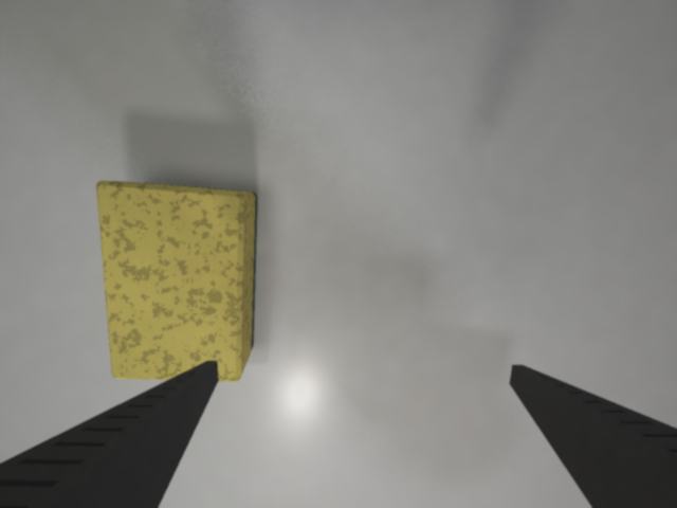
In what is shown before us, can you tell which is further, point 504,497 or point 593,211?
point 504,497

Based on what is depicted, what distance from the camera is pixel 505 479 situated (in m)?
0.213

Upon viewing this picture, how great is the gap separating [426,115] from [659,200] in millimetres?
154

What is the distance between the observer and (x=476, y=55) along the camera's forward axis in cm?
15.1

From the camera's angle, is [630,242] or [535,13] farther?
[630,242]

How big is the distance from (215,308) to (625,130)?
9.50 inches

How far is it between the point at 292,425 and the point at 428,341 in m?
0.104

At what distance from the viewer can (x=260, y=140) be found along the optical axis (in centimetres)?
15.2

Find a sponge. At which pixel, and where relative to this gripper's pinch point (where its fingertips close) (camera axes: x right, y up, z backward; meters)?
(178, 277), offset (-0.080, 0.028, -0.035)

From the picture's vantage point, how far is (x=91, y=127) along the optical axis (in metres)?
0.145

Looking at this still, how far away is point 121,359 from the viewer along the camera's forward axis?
136 millimetres

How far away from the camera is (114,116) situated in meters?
0.145

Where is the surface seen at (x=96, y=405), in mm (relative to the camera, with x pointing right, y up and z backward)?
(-146, -92, -176)

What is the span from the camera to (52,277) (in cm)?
15.9

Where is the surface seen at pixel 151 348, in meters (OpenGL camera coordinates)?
(-0.087, -0.044, -0.136)

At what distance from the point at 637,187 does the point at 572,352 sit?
0.109 metres

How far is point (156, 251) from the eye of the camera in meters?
0.127
